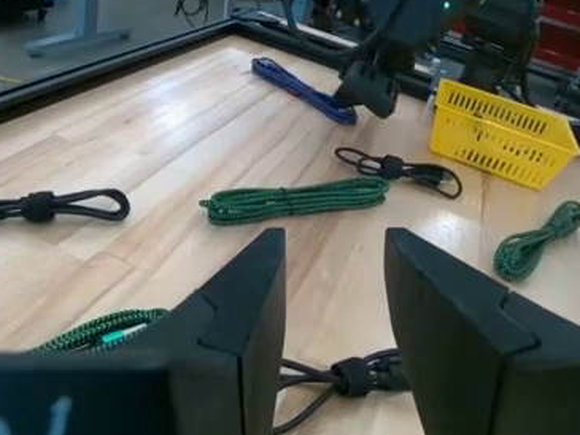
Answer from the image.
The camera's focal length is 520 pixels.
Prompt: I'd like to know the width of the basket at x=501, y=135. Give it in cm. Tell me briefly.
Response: That'd be about 14.0 cm.

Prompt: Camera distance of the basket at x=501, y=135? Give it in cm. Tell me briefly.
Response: Estimated at 53.2 cm.

